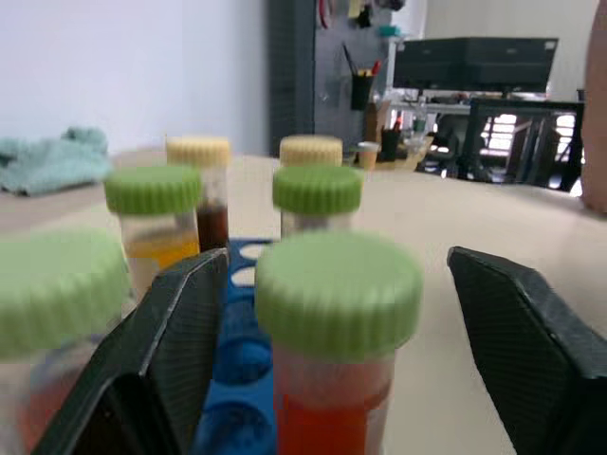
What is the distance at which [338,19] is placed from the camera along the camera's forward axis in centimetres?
117.3

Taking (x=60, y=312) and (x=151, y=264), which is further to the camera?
(x=151, y=264)

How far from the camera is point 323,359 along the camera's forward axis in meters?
0.07

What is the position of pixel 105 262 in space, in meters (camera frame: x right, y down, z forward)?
(-0.041, 0.007, 0.077)

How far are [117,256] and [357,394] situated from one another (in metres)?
0.06

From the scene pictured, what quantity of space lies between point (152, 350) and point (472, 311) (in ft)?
0.23

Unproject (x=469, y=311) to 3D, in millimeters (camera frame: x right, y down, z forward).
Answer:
(39, 19, 89)

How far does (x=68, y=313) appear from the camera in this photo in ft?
0.24

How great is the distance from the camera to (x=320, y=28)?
1062 millimetres

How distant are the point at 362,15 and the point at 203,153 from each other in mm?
1387

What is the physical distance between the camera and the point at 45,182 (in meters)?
0.49

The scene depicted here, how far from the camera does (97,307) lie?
0.08m

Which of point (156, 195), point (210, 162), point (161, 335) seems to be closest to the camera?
point (161, 335)

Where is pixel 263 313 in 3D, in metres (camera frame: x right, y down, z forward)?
(-0.008, 0.016, 0.071)

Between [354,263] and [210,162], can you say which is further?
[210,162]

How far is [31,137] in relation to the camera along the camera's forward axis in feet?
1.84

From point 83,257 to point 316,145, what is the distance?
14.2 cm

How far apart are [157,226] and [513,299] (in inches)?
4.69

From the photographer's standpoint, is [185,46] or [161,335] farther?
[185,46]

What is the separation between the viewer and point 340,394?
0.263 feet

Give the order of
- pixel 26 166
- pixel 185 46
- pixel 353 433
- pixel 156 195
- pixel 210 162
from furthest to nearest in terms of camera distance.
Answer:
pixel 185 46 → pixel 26 166 → pixel 210 162 → pixel 156 195 → pixel 353 433

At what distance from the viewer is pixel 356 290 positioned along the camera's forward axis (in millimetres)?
69

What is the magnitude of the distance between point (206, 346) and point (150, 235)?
7.5 cm
